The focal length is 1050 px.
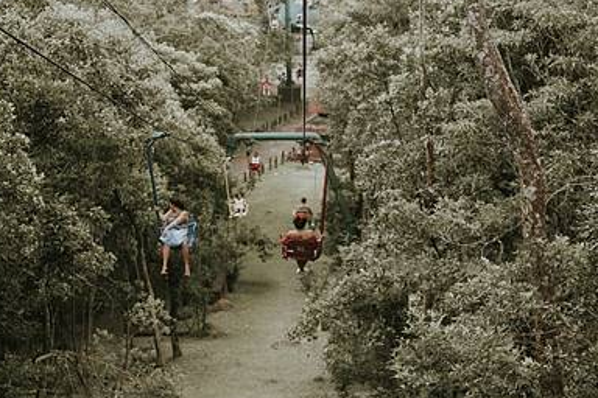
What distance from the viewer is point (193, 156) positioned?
22.9 metres

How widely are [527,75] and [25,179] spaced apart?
11701 mm

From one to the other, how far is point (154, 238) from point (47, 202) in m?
12.7

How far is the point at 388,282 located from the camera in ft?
56.7

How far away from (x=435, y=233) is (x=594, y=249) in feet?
27.1

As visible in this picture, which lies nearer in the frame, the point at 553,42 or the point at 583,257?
the point at 583,257

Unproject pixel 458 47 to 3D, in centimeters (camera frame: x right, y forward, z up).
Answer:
(267, 1769, 254)

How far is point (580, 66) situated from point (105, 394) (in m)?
10.2

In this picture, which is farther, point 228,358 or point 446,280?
point 228,358

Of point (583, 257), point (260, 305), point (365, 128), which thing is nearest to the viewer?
point (583, 257)

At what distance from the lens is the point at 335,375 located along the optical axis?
21644 millimetres

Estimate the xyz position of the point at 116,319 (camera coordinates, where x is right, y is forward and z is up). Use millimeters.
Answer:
(-5930, 34129, -3912)

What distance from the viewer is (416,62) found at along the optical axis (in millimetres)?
19301

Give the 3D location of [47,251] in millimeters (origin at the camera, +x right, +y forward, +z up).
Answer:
(-3997, 16764, -830)

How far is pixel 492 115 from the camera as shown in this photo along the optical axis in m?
17.5

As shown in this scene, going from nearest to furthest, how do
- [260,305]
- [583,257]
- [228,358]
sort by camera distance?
[583,257]
[228,358]
[260,305]

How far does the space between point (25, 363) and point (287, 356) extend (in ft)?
52.0

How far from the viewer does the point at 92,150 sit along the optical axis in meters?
17.5

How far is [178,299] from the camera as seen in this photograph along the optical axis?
35791 millimetres

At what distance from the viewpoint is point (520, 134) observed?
503 inches

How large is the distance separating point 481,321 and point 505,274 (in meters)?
0.65

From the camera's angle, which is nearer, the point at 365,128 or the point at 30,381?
the point at 30,381

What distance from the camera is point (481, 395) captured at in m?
13.6
